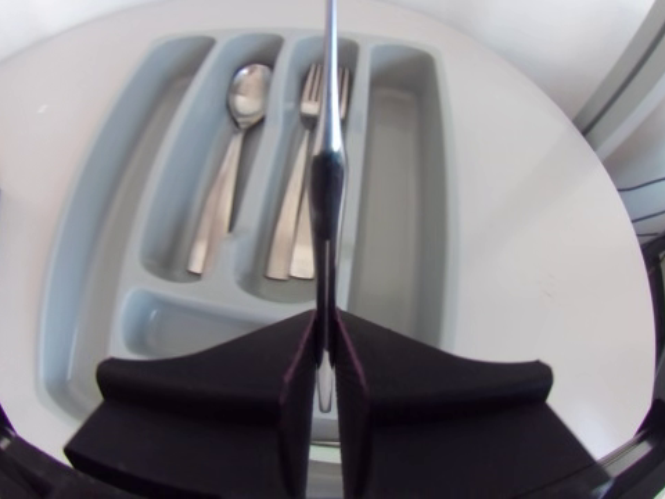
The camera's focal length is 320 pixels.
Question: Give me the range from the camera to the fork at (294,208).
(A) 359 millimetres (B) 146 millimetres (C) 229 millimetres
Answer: (C) 229 millimetres

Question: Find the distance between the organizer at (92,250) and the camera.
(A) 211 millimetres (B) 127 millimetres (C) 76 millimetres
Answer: (A) 211 millimetres

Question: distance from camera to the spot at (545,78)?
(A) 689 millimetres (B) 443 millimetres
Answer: (B) 443 millimetres

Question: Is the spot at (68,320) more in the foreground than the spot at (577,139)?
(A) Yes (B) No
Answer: (A) Yes

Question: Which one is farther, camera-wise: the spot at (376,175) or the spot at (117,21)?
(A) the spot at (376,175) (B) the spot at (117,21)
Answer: (B) the spot at (117,21)

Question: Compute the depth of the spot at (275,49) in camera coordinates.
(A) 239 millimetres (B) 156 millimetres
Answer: (A) 239 millimetres

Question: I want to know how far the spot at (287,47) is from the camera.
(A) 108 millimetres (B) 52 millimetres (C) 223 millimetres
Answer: (C) 223 millimetres

